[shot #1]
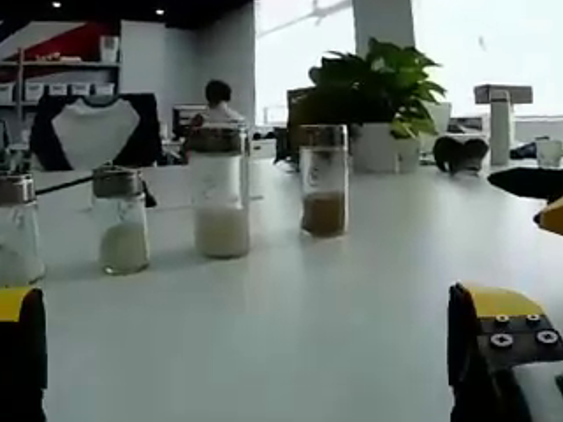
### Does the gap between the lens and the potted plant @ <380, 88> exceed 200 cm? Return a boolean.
false

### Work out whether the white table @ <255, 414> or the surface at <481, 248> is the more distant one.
the surface at <481, 248>

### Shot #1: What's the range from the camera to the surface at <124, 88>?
about 450.6 cm

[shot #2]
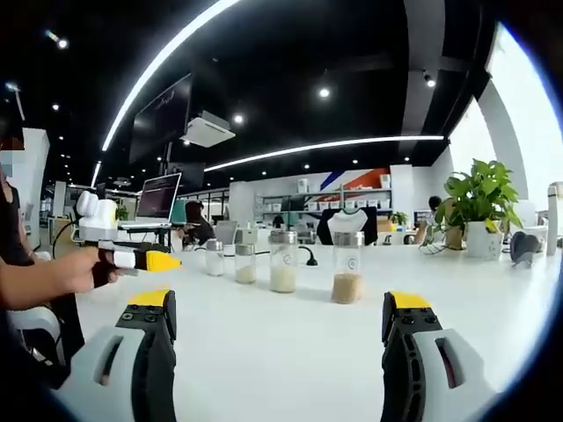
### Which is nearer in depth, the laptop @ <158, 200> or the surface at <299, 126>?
the laptop @ <158, 200>

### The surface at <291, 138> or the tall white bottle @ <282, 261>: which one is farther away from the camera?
the surface at <291, 138>

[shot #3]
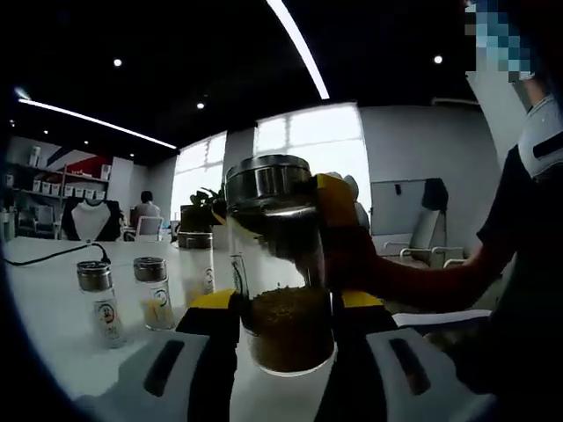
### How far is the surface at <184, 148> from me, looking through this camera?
about 366.2 cm

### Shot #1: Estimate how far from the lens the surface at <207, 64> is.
about 515.4 cm

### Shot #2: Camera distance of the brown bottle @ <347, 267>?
about 27.3 cm

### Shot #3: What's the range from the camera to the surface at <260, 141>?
about 289.2 cm

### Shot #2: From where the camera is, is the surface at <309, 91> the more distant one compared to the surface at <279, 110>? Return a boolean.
false

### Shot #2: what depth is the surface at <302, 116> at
about 327.9 cm

